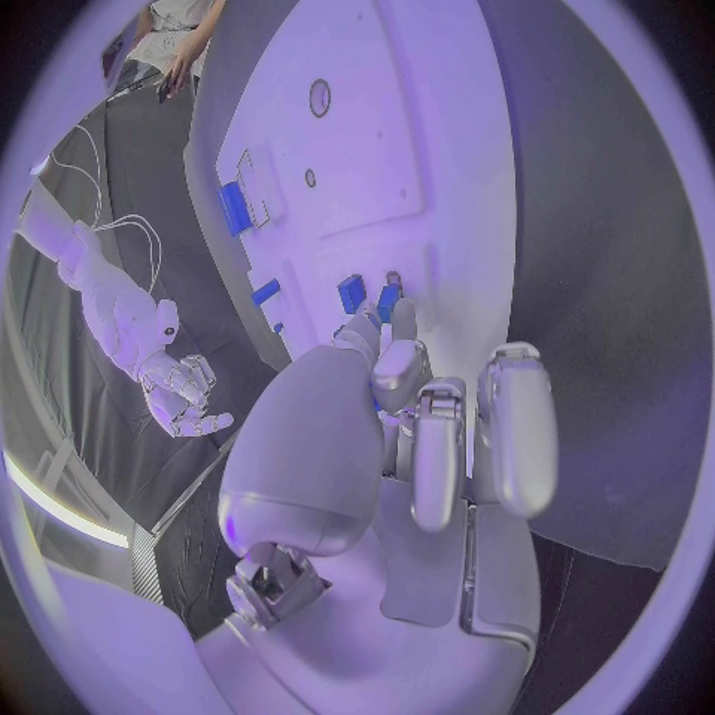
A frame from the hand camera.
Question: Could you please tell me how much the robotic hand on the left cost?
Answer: Sorry, the photo can't show that.

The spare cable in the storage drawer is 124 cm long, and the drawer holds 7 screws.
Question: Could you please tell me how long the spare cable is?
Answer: The spare cable is 124 cm long.

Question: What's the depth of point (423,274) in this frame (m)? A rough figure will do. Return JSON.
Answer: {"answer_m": 0.12}

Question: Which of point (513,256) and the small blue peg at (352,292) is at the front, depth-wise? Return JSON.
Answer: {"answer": "point (513,256)"}

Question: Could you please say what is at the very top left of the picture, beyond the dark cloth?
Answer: A person, partly in view.

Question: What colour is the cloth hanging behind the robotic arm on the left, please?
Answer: Dark grey or black.

